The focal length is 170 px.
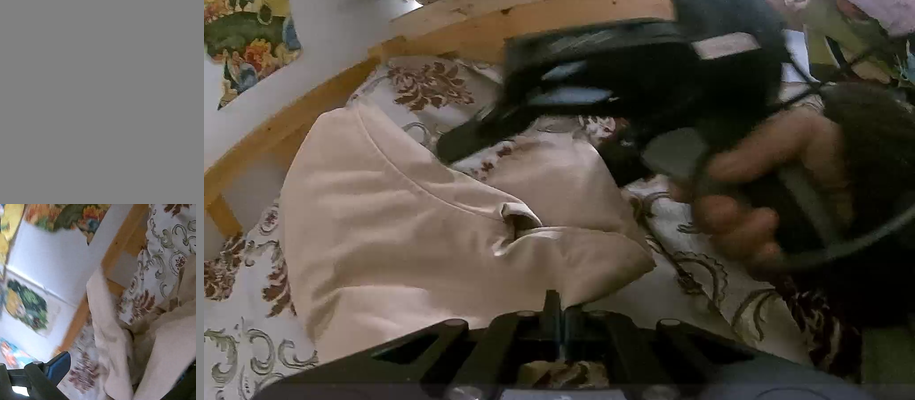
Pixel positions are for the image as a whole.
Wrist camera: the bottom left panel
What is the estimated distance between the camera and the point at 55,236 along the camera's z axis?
74.5 cm

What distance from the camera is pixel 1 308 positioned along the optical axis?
98.4 cm

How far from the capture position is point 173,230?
36.3cm

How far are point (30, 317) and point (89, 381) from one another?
21.93 inches

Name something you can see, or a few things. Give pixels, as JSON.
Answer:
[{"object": "garment", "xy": [183, 339]}]

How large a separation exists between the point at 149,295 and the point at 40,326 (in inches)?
28.45

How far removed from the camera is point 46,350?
105.3cm

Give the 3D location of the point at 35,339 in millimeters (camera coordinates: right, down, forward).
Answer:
(-400, 232, 1038)

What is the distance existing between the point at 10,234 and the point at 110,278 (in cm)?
55.4

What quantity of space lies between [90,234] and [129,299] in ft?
1.09

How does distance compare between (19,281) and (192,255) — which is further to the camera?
(19,281)

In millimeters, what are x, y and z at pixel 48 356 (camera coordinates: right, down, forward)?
(-331, 346, 1076)

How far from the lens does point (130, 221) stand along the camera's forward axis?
601 millimetres

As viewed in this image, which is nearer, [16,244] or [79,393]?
[79,393]

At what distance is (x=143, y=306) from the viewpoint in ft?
1.53

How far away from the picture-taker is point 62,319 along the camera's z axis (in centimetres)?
92.6

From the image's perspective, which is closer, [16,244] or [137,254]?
[137,254]

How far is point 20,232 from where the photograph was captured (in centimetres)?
76.2
